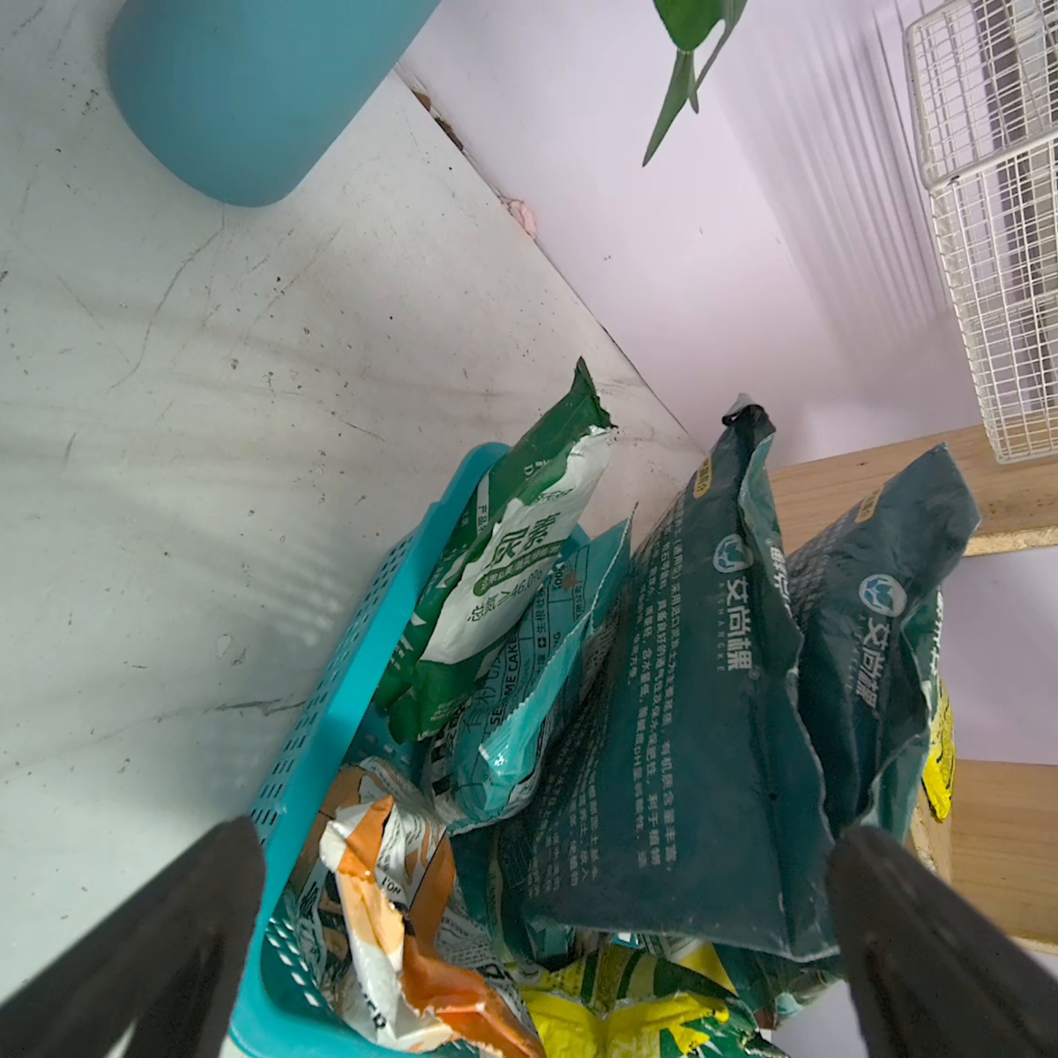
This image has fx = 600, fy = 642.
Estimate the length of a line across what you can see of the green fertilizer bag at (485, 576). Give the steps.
Physical span ≈ 21.5 cm
Edges: (392, 734), (595, 390)
Span in pixels = √((595 - 392)² + (734 - 390)²) = 399 px
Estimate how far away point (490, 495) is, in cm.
30.6
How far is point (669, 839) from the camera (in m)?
0.193
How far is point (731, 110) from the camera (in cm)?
44.8
